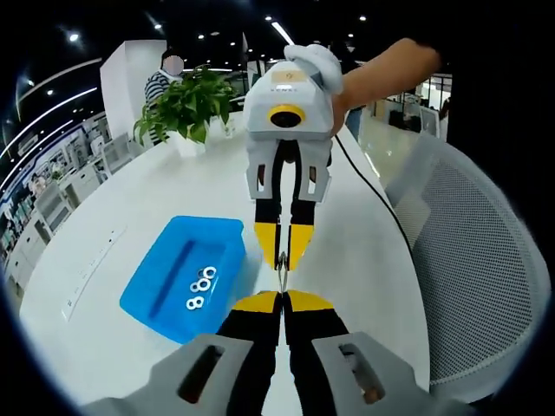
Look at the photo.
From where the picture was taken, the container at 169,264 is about 22.8 centimeters away.
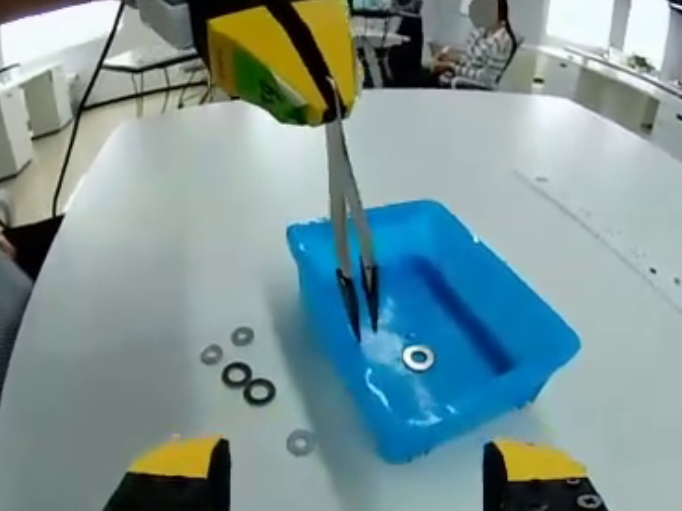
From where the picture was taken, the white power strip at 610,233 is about 37.2 centimeters away.
